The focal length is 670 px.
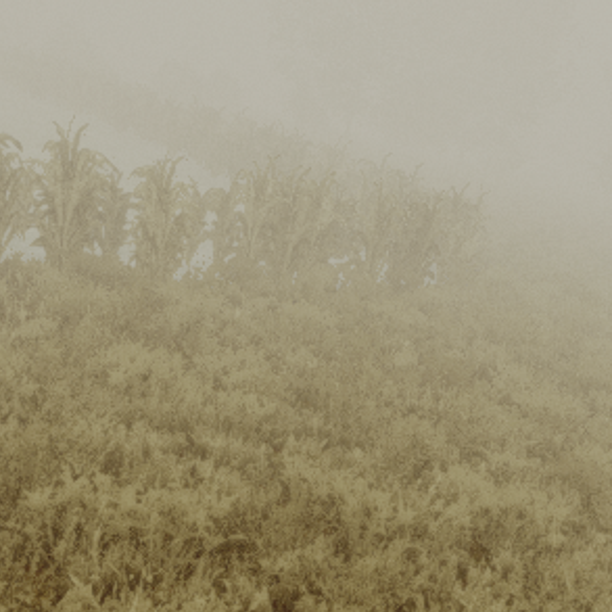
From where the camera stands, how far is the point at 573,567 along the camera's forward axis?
14.3ft

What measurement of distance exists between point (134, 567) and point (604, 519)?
11.9 ft

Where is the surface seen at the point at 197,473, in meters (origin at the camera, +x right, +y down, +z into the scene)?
(-0.77, 1.24, 5.35)

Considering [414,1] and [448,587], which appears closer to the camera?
[448,587]

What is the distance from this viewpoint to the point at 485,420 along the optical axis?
6.56 metres

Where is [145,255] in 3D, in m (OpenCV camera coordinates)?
(-2.06, -0.70, 9.29)

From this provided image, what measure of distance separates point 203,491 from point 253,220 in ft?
21.6

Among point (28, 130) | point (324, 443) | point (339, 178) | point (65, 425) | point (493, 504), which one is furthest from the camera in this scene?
point (28, 130)

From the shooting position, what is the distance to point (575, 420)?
272 inches

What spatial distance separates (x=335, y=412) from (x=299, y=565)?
2.31 metres

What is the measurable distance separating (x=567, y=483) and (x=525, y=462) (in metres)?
0.60

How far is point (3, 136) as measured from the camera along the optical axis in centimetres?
913

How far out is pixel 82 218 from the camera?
9.32 meters

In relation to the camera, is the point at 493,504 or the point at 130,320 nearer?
the point at 493,504

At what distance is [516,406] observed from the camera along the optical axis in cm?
736

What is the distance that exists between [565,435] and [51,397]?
4898 mm

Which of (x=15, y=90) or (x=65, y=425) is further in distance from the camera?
(x=15, y=90)

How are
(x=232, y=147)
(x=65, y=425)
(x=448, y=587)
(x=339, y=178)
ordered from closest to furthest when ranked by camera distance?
1. (x=448, y=587)
2. (x=65, y=425)
3. (x=339, y=178)
4. (x=232, y=147)

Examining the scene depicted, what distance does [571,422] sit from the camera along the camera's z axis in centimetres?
694

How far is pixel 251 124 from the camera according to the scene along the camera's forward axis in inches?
912
